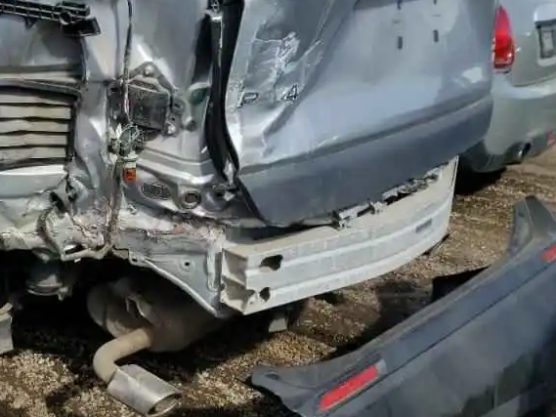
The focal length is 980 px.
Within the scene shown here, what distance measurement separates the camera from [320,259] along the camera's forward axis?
257 centimetres

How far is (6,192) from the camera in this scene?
2.42 m

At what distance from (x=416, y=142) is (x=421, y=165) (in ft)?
0.25

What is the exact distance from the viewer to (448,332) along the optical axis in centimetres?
276

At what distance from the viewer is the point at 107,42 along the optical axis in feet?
7.63

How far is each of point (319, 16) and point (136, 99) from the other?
48cm

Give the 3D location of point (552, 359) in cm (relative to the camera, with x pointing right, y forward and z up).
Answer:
(81, 306, -45)

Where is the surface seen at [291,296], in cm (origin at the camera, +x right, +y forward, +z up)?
(3, 249, -22)

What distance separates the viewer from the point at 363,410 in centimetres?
243

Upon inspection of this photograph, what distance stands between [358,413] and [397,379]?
178 mm

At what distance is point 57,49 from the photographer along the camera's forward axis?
2.34 m

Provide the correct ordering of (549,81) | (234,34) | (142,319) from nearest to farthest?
(234,34) < (142,319) < (549,81)

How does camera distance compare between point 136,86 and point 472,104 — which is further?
point 472,104

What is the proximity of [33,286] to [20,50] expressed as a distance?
74 centimetres

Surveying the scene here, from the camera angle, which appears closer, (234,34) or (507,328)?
(234,34)

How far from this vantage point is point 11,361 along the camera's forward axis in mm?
3374

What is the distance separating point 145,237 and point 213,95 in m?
0.40

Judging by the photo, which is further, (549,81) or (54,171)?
(549,81)

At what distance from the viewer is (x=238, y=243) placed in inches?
94.8

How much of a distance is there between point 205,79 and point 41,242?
62cm

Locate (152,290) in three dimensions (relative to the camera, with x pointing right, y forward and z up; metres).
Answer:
(-0.35, 2.74, -0.23)

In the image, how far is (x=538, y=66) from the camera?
5.46m

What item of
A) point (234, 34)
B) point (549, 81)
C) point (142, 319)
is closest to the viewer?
point (234, 34)
